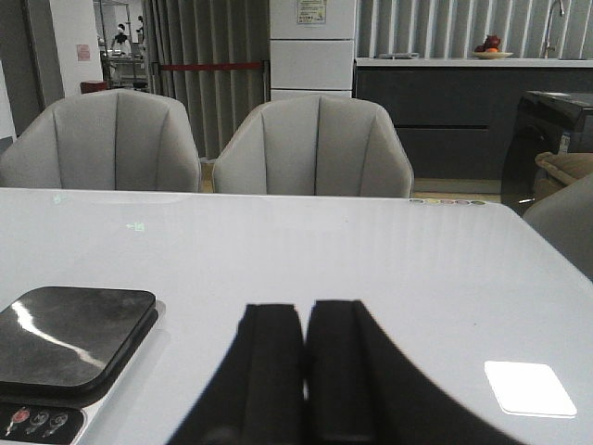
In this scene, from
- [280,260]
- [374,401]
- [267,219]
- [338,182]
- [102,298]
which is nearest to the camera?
[374,401]

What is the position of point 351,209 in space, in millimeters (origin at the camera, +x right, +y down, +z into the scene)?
(103, -3, 812)

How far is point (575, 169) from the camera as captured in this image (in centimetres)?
144.9

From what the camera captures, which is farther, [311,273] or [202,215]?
[202,215]

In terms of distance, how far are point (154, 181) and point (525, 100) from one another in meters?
1.716

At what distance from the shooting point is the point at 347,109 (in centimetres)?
115.5

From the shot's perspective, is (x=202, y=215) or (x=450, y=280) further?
(x=202, y=215)

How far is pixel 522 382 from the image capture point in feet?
1.315

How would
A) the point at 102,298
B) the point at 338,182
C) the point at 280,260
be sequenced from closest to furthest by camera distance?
the point at 102,298 < the point at 280,260 < the point at 338,182

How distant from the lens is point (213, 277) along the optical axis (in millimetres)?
577

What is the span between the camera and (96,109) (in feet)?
3.949

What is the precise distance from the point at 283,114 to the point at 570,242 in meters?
0.711

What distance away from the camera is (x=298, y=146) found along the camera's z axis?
1.178m

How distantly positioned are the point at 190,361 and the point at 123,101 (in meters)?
0.966

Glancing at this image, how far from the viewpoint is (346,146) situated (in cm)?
114.3

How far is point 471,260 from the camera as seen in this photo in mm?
626

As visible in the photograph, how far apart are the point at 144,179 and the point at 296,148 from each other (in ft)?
1.324

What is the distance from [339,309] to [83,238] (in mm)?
659

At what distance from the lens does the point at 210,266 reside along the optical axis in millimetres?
607

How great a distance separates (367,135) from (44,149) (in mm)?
807

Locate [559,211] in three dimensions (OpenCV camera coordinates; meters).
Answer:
(0.422, 0.000, 0.731)

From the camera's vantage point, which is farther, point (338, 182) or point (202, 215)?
point (338, 182)

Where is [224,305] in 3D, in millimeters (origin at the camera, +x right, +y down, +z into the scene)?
(-78, 106, 515)
